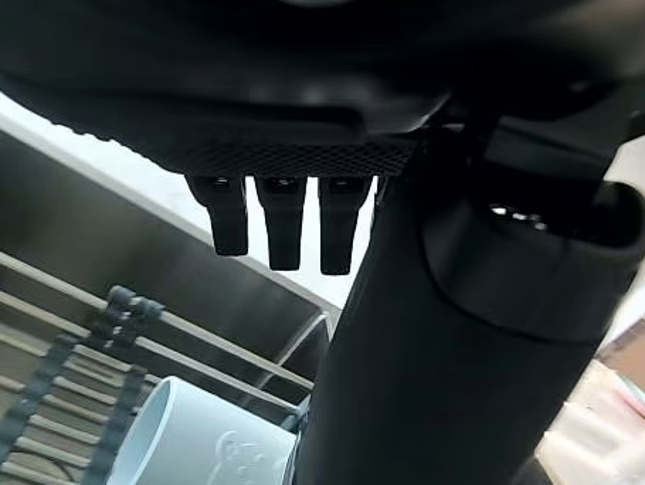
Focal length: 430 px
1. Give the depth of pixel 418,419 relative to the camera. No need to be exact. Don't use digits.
three inches
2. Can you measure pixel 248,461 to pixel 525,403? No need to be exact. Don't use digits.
eight inches
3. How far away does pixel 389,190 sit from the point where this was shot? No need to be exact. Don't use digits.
three inches
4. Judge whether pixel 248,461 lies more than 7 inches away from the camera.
yes
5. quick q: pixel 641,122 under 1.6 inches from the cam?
no
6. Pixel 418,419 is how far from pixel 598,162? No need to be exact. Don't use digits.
two inches
